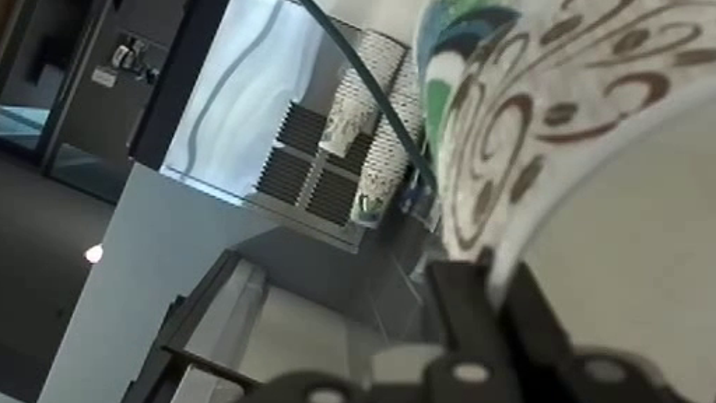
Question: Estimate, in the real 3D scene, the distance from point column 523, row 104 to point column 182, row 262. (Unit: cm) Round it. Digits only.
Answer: 264

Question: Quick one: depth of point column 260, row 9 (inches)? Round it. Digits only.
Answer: 89

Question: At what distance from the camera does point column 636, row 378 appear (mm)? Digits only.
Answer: 128

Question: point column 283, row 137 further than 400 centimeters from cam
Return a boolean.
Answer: false

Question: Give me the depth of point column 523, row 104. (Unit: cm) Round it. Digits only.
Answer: 17

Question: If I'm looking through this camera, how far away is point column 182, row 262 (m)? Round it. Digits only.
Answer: 2.76

